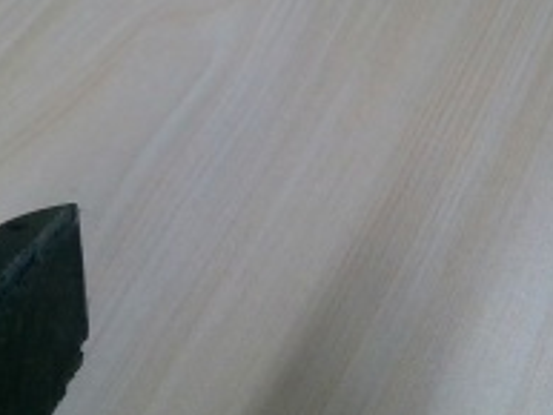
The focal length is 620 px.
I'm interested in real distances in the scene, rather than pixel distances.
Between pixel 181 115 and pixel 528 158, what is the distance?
0.108m

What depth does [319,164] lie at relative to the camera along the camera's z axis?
18.8 centimetres

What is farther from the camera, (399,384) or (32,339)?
(399,384)

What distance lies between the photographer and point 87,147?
0.618 feet

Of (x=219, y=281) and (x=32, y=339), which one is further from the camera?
(x=219, y=281)

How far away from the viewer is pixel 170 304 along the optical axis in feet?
0.556

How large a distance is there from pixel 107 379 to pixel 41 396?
0.083 meters

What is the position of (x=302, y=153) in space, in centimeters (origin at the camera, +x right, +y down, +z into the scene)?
(0.8, -1.7, 18.9)

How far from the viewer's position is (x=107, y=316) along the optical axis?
0.168 m

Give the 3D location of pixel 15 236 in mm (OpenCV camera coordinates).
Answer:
(-36, 4, 85)

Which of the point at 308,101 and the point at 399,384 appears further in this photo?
the point at 308,101

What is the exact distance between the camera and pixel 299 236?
178 mm

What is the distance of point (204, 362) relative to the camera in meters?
0.164

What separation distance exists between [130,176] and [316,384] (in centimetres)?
8.1

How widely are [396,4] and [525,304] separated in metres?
0.110

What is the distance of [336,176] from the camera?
186 millimetres

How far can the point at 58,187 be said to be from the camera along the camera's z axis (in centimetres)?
18.3

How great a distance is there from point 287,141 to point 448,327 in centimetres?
7.2

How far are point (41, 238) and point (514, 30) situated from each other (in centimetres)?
18.1

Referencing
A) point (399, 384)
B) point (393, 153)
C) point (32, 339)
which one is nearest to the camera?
point (32, 339)

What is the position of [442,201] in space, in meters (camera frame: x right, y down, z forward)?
(0.049, -0.002, 0.184)

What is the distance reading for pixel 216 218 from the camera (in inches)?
7.08

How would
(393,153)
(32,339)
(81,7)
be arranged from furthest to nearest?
(81,7) > (393,153) > (32,339)
